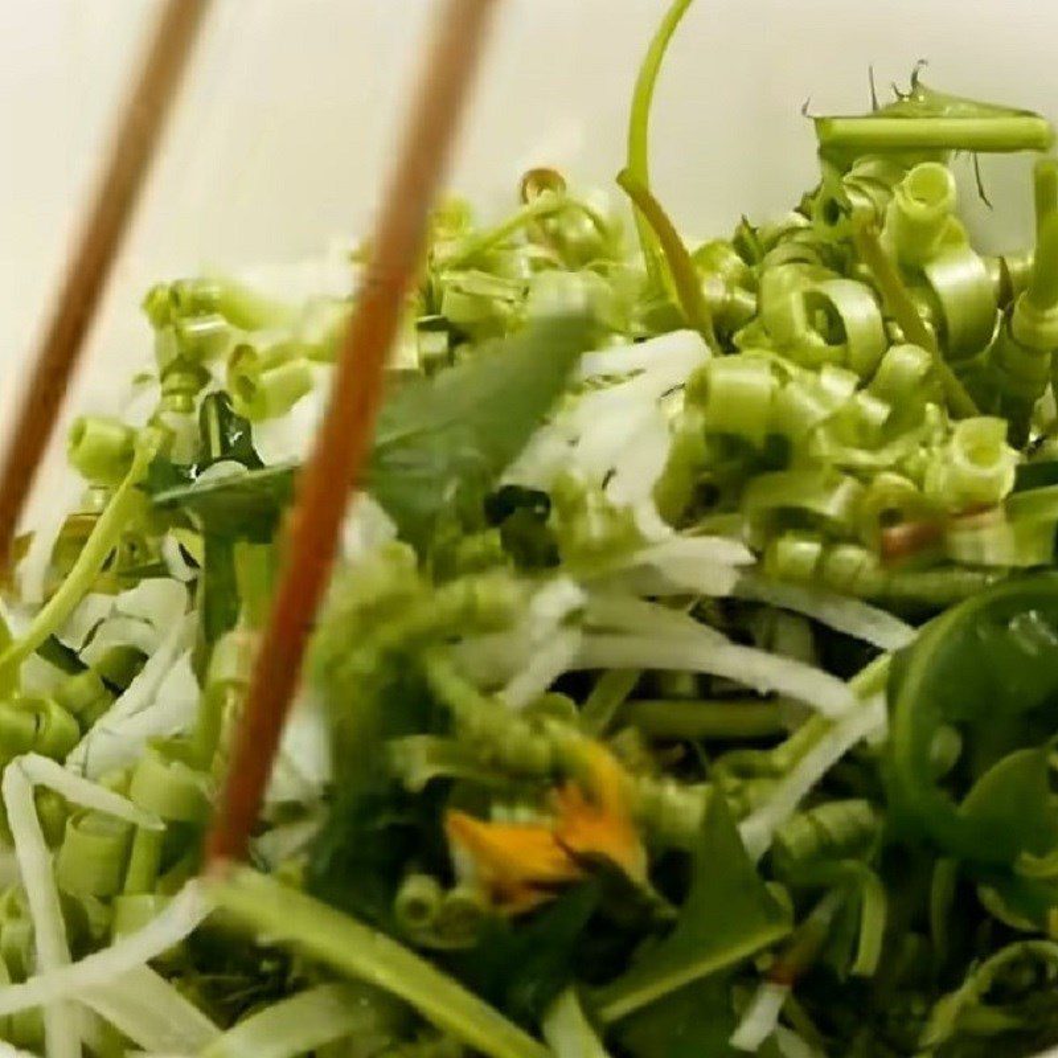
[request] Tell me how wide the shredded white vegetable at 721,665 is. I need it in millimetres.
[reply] 4 mm
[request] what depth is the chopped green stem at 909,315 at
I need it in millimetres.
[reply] 345 mm
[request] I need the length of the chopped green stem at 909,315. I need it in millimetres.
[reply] 28 mm
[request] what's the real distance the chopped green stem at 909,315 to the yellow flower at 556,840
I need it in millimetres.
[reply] 88 mm
